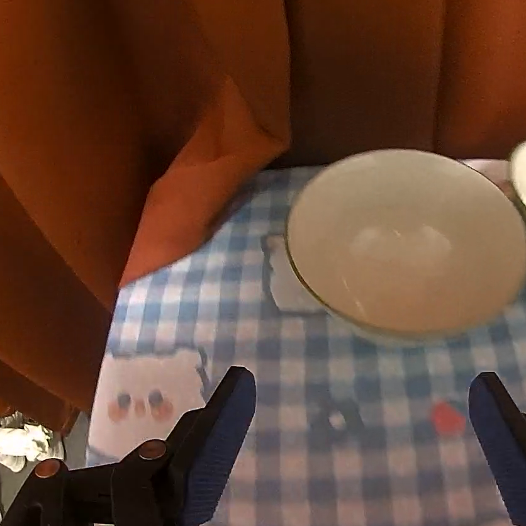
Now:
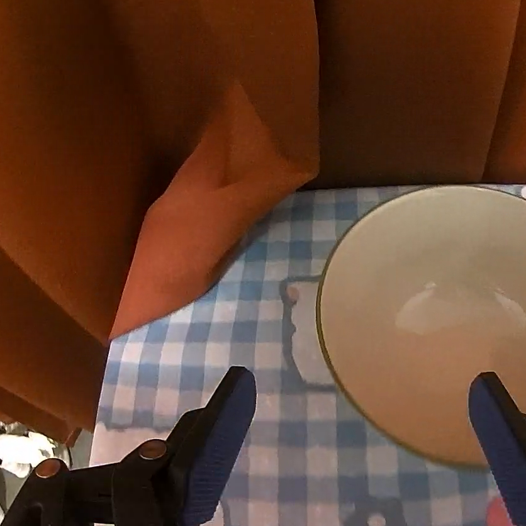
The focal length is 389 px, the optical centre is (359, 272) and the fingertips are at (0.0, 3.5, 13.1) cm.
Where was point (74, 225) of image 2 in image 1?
[89, 197]
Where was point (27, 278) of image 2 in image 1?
[47, 244]
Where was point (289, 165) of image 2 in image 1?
[267, 138]
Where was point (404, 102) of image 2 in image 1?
[356, 89]
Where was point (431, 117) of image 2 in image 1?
[380, 100]
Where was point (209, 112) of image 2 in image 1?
[202, 106]
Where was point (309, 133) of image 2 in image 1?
[283, 114]
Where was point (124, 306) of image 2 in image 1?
[132, 260]
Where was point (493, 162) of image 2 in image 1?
[439, 139]
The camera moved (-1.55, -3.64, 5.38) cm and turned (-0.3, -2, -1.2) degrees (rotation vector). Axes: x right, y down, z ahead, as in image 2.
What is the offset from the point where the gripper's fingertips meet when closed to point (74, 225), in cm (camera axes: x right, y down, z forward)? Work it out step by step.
Match in image 1: (89, 197)
Lens distortion: too large to triangulate
Depth by eye ≈ 22.6 cm
Right of the camera ≈ -20.8 cm
Down from the camera ≈ -3.4 cm
Offset = (right, down, depth) - fingertips = (-20.8, -3.4, 22.6) - (0.0, 3.5, 13.1) = (-20.8, -6.9, 9.5) cm
Between the fingers? no
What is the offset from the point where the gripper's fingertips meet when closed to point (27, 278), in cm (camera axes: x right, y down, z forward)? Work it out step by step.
Match in image 1: (47, 244)
Lens distortion: too large to triangulate
Depth by eye ≈ 21.5 cm
Right of the camera ≈ -25.3 cm
Down from the camera ≈ 0.4 cm
Offset = (right, down, depth) - fingertips = (-25.3, 0.4, 21.5) - (0.0, 3.5, 13.1) = (-25.3, -3.1, 8.4) cm
Between the fingers? no
